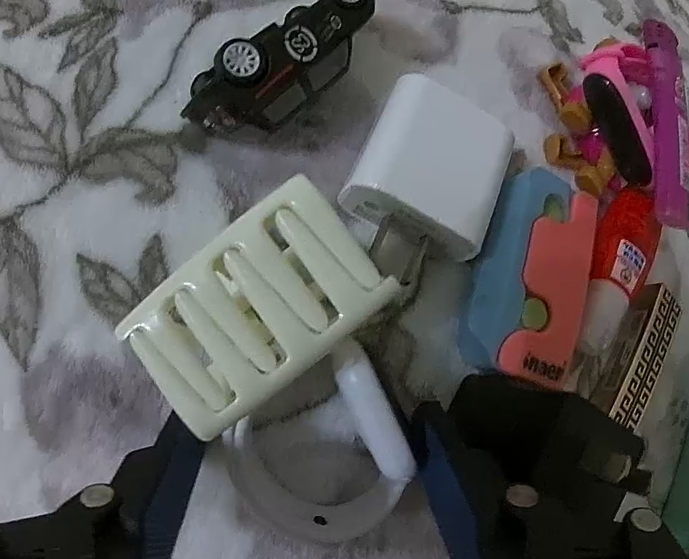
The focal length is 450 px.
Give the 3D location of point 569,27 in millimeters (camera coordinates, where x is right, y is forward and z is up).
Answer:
(118, 182, 129)

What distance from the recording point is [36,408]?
106 mm

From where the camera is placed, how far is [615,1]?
0.201m

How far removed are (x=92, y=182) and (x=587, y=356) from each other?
7.30 inches

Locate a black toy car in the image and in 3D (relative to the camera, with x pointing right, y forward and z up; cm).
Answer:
(285, 59), at (-1.5, 11.0, 6.0)

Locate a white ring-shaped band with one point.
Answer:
[329, 488]

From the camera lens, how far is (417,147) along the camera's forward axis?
118mm

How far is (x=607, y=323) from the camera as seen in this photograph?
14.1cm

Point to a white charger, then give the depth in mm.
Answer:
(431,168), 118 mm

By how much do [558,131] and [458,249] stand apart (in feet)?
0.288

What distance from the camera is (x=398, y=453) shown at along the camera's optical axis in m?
0.103

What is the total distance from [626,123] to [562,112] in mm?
25

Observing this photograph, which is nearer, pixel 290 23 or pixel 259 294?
pixel 259 294

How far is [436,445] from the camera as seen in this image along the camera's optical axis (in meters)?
0.100

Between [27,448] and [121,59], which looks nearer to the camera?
[27,448]

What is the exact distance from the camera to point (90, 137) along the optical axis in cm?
12.2

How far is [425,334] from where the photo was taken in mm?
138

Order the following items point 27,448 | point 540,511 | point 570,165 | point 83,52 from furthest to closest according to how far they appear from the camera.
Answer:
point 570,165, point 83,52, point 27,448, point 540,511

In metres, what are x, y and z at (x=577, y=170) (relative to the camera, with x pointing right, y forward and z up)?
(0.097, 0.163, 0.045)

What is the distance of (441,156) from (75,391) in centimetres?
12.5
